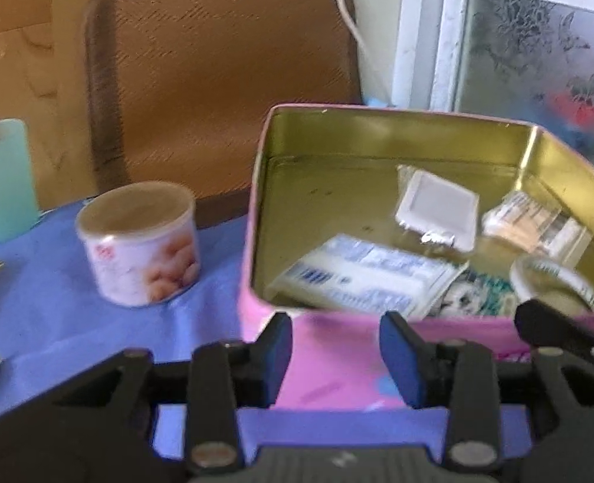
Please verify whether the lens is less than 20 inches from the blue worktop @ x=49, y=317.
Yep
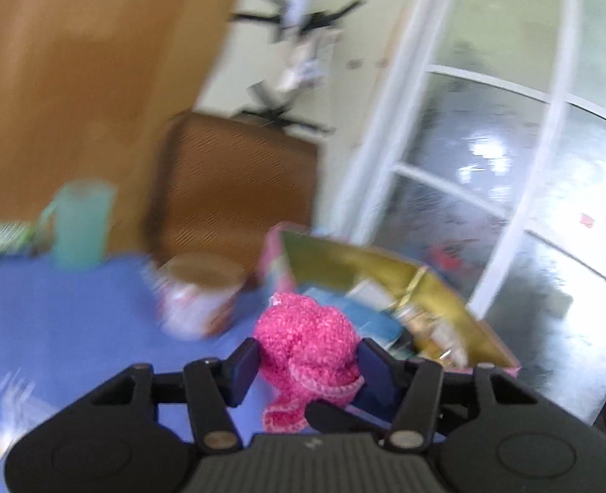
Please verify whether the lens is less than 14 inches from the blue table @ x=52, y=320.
Yep
